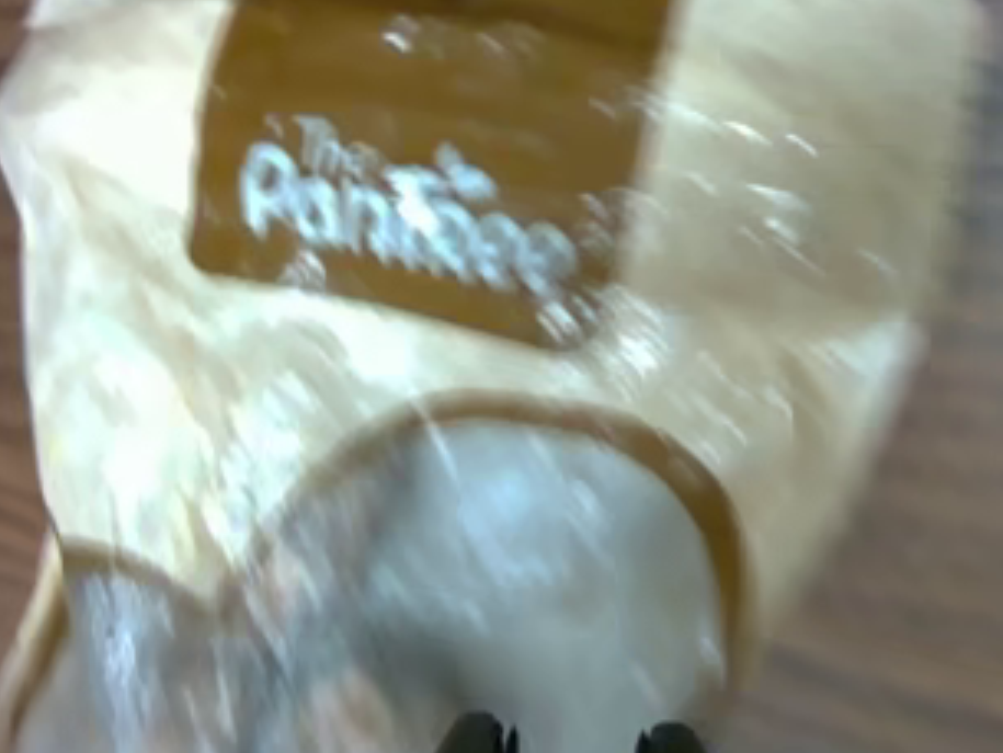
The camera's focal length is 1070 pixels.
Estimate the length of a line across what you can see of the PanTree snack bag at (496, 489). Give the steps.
Actual size: about 13.6 cm
Edge pixels: (34, 421), (827, 538)
Apparent size = sqrt((827 - 34)^2 + (538 - 421)^2) = 802 px
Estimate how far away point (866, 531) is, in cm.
17.0
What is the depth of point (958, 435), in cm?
16.5
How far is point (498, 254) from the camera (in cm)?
15.9
